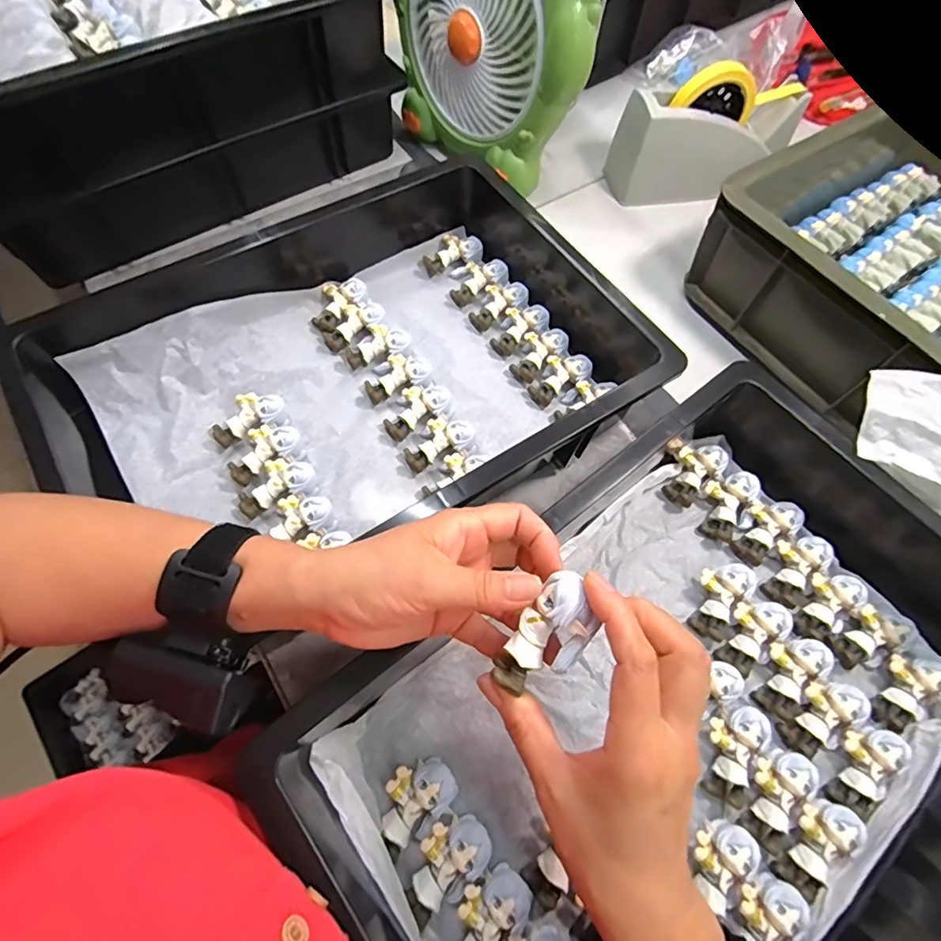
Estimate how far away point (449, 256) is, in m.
0.538
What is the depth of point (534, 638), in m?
0.234
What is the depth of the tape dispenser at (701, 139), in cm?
59.2
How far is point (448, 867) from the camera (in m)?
0.301
